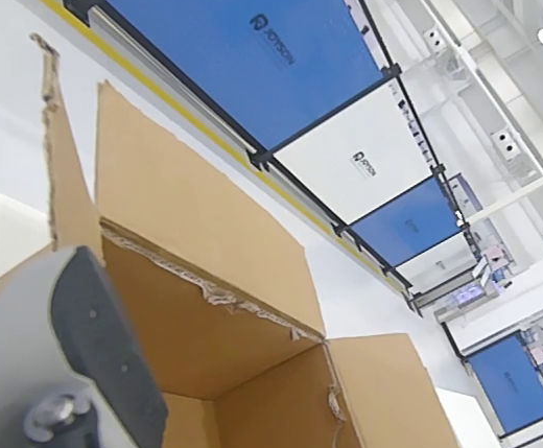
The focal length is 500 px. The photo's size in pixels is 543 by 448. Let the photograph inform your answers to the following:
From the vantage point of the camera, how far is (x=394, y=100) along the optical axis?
3.328 metres

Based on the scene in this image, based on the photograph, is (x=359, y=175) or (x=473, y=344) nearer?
(x=359, y=175)

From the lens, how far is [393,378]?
1.720ft

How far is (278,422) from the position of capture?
1.674ft

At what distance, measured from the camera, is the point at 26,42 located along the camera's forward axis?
1.981 m

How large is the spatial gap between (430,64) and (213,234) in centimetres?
749.5

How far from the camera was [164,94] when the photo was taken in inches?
110.67

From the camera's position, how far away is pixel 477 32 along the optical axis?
7273mm

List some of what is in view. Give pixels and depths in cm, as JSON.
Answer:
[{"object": "box", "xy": [193, 209], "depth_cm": 40.8}]

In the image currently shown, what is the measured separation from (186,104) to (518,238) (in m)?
5.332

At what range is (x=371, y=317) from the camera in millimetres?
4048

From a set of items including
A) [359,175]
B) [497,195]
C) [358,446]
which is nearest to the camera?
[358,446]

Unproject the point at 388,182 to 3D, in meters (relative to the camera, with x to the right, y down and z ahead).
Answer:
(0.964, -0.343, 4.033)

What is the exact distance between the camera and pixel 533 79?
701.3 cm

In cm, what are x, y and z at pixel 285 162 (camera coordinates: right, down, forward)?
(11.0, -43.1, 358.2)

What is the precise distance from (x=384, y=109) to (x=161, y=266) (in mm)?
3232

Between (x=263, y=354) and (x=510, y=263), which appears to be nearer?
(x=263, y=354)

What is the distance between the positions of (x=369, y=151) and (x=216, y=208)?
336.6 centimetres
